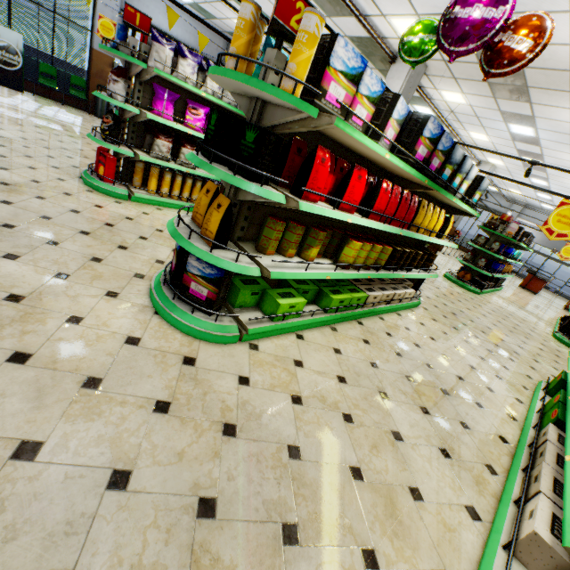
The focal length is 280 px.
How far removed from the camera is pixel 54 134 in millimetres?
6508

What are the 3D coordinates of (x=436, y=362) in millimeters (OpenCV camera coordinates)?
(2022, 1026, 3795)

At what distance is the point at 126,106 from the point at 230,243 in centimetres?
318

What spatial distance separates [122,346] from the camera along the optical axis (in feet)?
6.75

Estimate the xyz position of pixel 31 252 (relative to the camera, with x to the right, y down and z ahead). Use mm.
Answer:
(-2296, -295, 2582)

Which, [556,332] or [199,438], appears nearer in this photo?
[199,438]

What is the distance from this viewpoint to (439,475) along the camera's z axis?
7.00 feet

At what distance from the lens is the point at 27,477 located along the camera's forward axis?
4.08ft

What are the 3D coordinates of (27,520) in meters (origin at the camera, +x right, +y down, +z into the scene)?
(-1.03, 0.94, 1.13)

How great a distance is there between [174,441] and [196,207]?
74.8 inches

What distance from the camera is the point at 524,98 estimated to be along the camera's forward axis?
7.27 m

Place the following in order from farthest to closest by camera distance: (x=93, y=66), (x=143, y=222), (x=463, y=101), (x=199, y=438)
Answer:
(x=93, y=66)
(x=463, y=101)
(x=143, y=222)
(x=199, y=438)

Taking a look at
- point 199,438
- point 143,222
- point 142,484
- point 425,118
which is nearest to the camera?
point 142,484

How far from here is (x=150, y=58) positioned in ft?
13.2

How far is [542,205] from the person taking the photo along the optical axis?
19.4m

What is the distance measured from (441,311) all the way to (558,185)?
519 inches

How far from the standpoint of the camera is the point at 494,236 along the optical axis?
8930 millimetres

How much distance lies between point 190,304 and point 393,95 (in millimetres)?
2554

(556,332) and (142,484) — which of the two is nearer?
(142,484)

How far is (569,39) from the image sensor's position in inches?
191

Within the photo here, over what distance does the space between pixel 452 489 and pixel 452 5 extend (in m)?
4.68

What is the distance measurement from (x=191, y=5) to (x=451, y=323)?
568 inches
